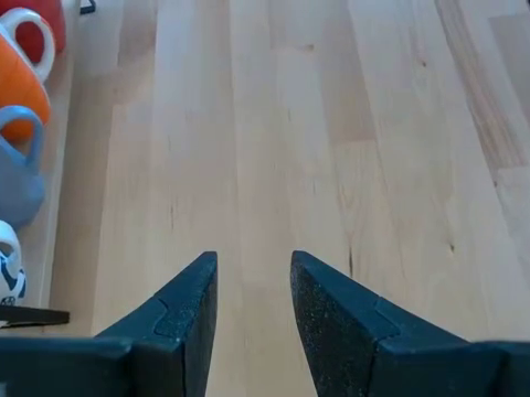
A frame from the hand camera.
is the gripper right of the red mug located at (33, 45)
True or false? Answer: true
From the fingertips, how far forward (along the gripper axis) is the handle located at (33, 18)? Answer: ~24.6 centimetres
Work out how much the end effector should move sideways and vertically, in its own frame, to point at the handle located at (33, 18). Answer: 17.3 centimetres left, then 10.1 centimetres up
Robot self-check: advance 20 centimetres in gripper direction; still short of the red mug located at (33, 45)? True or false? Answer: true
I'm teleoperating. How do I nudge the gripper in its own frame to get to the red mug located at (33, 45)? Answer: 18.8 centimetres left, then 8.1 centimetres up, then 27.0 centimetres forward
